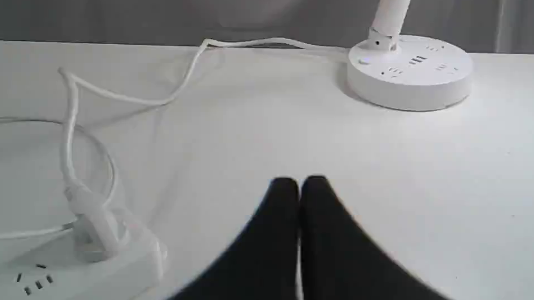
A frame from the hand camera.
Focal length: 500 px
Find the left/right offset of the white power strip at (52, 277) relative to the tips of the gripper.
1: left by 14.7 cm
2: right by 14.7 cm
1
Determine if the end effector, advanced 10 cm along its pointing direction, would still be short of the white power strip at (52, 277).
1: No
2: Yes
2
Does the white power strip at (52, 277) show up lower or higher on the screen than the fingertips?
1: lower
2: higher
1
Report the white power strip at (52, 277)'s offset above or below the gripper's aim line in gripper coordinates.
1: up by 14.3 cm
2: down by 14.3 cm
2
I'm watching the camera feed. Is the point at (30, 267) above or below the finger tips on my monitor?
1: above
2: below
2
